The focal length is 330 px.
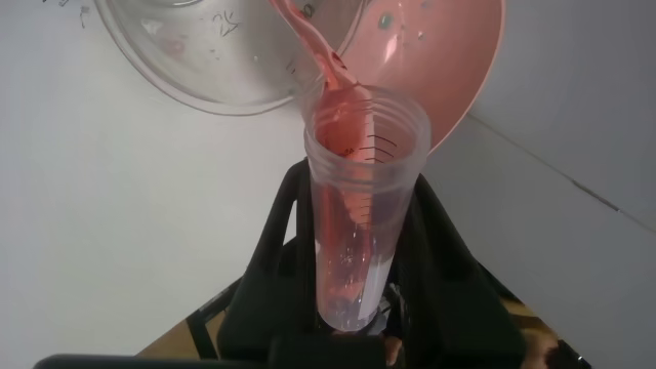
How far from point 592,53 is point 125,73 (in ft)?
1.038

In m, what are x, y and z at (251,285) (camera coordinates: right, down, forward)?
(-0.017, 0.022, 0.076)

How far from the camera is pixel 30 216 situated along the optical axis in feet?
0.660

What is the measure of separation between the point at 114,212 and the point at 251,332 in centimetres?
21.2

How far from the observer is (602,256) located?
14.30 inches

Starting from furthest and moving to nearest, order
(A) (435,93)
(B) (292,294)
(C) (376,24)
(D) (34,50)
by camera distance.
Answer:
(A) (435,93) > (C) (376,24) > (D) (34,50) > (B) (292,294)

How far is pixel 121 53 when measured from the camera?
174mm

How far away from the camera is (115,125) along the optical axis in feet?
0.640

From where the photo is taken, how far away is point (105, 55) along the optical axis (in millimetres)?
170

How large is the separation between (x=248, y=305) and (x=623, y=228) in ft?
1.291

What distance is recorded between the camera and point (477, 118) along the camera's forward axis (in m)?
0.410

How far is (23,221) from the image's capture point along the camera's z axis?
200mm

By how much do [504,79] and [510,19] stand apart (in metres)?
0.064

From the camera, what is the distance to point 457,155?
0.500 metres

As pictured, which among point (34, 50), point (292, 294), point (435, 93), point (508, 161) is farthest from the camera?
point (508, 161)

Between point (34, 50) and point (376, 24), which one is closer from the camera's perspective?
point (34, 50)

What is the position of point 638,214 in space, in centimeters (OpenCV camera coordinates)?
(28.3, 2.4, 29.8)

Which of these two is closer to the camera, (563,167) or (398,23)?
(398,23)

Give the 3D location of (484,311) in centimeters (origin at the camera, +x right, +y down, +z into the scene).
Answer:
(3.3, 2.6, 7.0)

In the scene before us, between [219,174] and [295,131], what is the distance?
7.1 centimetres

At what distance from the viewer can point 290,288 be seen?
0.076 meters

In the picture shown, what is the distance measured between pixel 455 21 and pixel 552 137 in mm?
175
